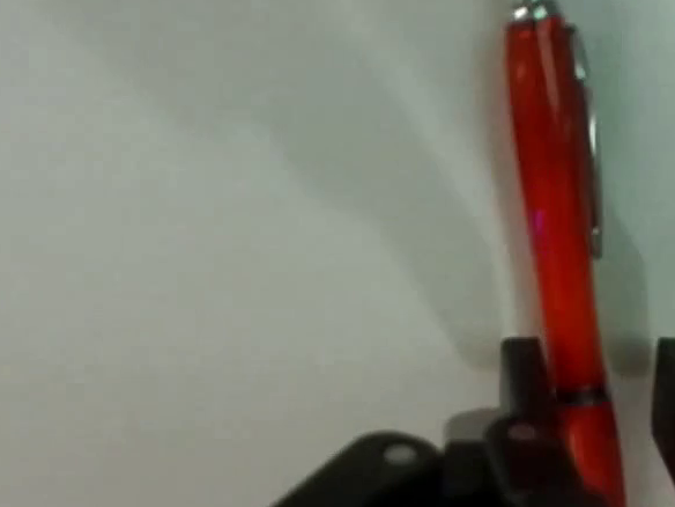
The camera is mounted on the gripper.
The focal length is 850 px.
Question: does the camera sit more than 10 cm from the smooth white tabletop at column 44, row 346
Answer: Yep

Question: Give the 3D distance separating the surface at column 490, row 129 and the smooth white tabletop at column 44, row 346. I need it in cm. Number only.
Answer: 10.1

Question: Give me the range from the camera to the surface at column 61, row 179. I need it in cm. Number only.
Answer: 17.7

Question: Estimate the distance that separates the surface at column 639, row 167 and the surface at column 78, row 139. I need it in cm. Number only.
Answer: 11.1

Question: How far into the scene is the surface at column 75, row 10, counting from the camera? I need it in cm. Number only.
Answer: 17.3

Question: Give me the range from the camera to the surface at column 625, row 236. I need it in cm. Number only.
Answer: 16.5

